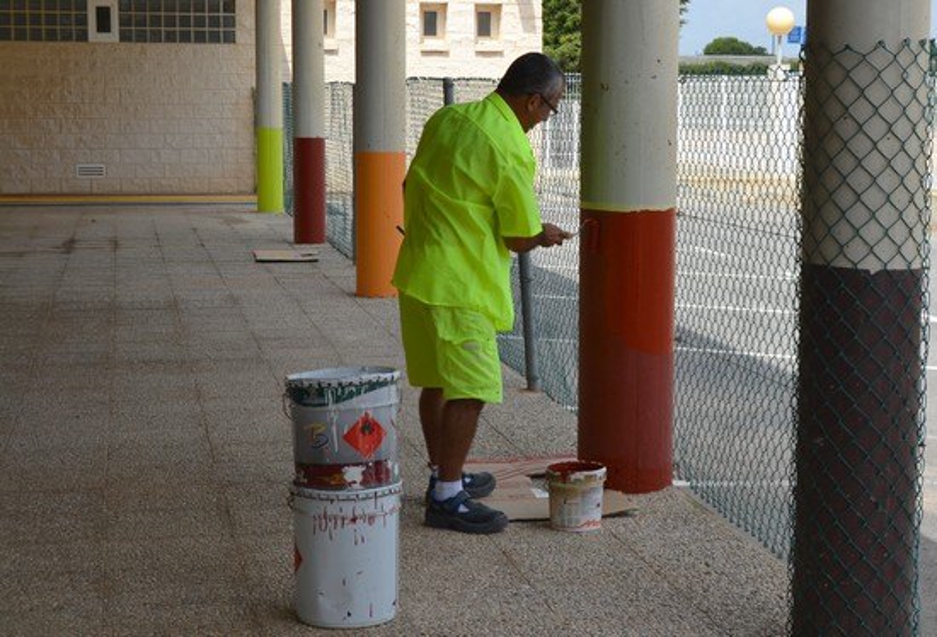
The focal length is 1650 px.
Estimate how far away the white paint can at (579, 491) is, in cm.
670.3
